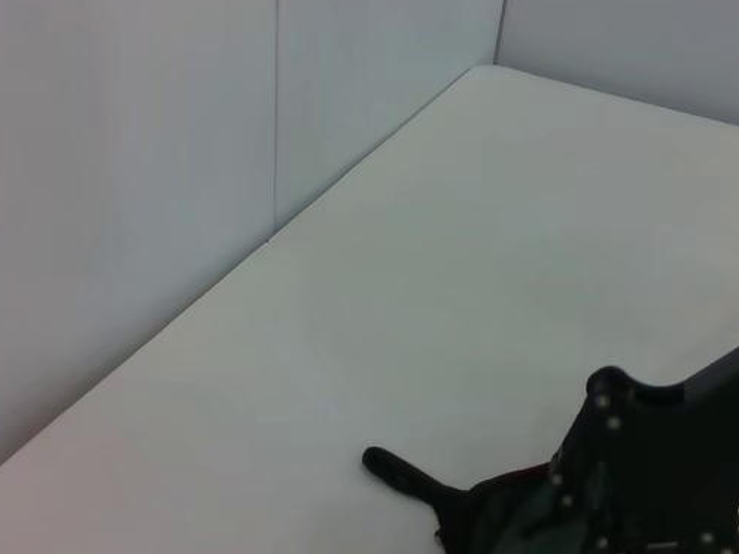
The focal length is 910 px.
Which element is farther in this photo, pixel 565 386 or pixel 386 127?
pixel 386 127

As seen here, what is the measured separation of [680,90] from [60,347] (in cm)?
61.2

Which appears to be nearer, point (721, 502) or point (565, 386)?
point (721, 502)

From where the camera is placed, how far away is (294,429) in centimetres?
47.3

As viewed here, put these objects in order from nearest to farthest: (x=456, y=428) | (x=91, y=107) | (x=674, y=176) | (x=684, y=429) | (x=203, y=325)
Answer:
(x=684, y=429)
(x=91, y=107)
(x=456, y=428)
(x=203, y=325)
(x=674, y=176)

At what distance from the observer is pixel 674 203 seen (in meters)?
0.694

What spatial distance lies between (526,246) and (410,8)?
0.669 feet

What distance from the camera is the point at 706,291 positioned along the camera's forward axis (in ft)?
1.975

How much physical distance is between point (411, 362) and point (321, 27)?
0.725 feet

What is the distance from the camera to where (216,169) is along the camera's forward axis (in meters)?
0.529

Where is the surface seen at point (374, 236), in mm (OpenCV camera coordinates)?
(4, -28, 628)

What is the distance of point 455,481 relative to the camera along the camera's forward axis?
0.451 meters

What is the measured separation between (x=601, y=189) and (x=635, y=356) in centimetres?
20.0

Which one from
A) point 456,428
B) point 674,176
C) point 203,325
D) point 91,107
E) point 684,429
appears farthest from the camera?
point 674,176

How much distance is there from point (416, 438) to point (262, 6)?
252 mm

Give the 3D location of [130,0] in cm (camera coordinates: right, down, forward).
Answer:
(-10.7, -12.4, 41.6)

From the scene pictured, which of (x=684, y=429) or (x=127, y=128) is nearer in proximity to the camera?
(x=684, y=429)

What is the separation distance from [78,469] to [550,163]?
17.75 inches

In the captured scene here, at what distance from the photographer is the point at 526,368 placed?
0.525m

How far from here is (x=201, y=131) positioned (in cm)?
50.2

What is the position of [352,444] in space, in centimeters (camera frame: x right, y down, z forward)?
(-0.9, 8.7, 46.7)

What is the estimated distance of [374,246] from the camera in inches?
24.31

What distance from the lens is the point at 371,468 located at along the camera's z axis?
45.3 cm
